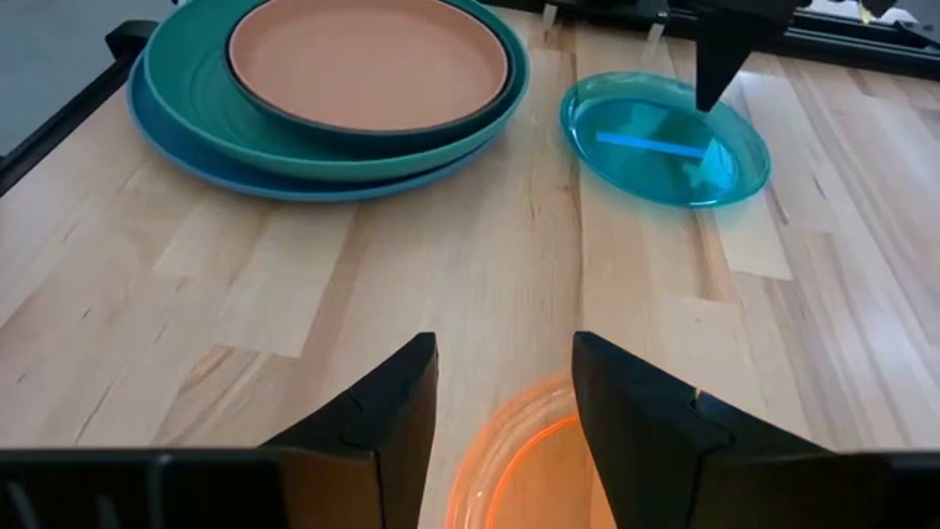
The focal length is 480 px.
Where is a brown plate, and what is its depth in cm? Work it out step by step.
Position in the image: (363, 65)
Edge pixels: (231, 66), (507, 66)
Span in pixels = 507 - 231 = 276 px
Actual span ≈ 17.9 cm
Distance from the camera = focal length · actual span / span in pixels = 480 · 17.9 / 276 = 31.1 cm
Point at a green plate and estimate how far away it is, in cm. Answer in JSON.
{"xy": [200, 97], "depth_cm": 31.0}
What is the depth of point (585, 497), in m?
0.201
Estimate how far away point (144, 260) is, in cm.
24.9
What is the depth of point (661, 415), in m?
0.069
